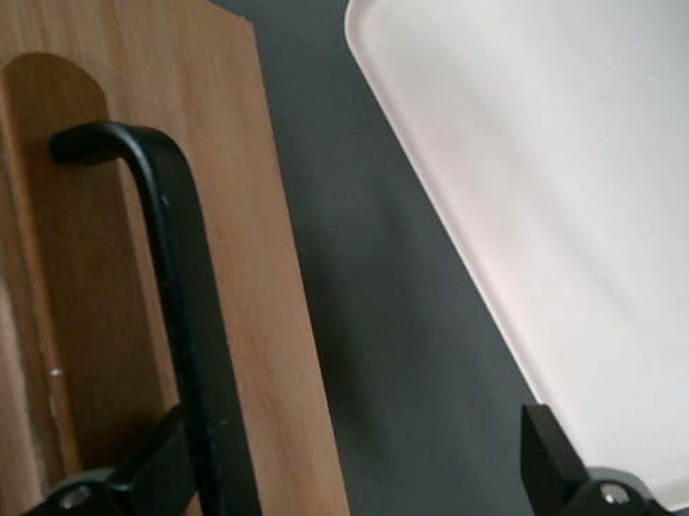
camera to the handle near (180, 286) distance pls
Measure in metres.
0.116 m

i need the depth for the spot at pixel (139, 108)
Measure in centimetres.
16.9 cm

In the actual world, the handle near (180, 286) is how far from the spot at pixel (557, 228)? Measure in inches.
10.5 in

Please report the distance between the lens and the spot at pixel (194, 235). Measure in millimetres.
122 mm

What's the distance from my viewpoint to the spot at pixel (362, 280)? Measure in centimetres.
38.9 cm

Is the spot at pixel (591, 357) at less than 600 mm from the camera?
yes

